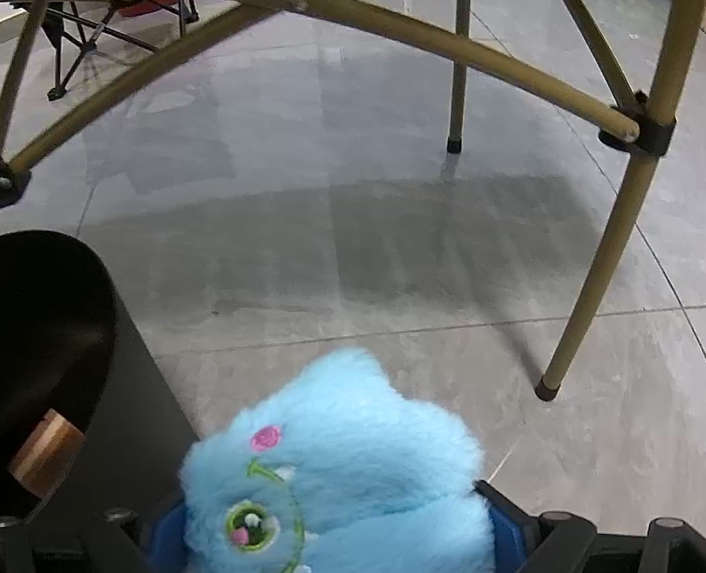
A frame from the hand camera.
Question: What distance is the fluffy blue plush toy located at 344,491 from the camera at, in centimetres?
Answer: In camera coordinates, the fluffy blue plush toy located at 344,491 has a depth of 10.6 cm.

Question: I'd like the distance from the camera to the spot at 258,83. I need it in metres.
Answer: In camera coordinates, the spot at 258,83 has a depth of 0.943 m.

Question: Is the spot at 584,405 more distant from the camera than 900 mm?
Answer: No.

